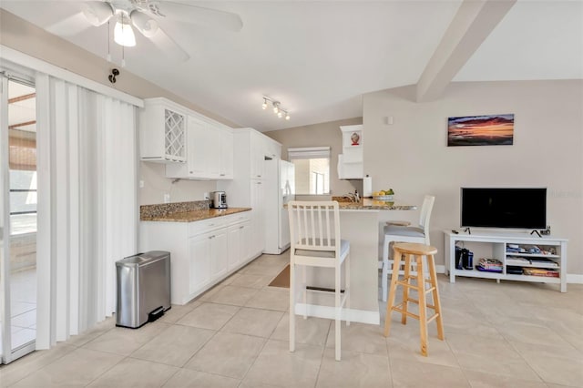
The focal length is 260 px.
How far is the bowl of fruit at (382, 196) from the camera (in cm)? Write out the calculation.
Endpoints: (372, 195), (394, 195)
Real size ≈ 25.2 cm
Apparent size = 394 - 372 = 22 px
Depth = focal length · real size / apparent size = 260 · 25.2 / 22 = 297.8 cm
